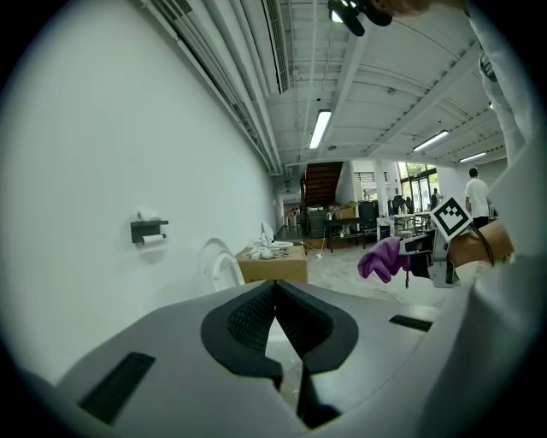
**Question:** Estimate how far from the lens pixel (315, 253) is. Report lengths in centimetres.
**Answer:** 311.0 centimetres or so.

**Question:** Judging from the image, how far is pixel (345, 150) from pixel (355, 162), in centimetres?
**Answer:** That's roughly 60.4 centimetres.

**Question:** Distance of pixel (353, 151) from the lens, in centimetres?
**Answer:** It's 319.6 centimetres away.

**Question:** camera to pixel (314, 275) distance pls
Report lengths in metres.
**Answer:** It's about 2.008 metres away.

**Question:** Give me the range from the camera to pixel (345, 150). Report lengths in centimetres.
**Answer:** 310.4 centimetres.

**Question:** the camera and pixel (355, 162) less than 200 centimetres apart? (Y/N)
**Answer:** N.

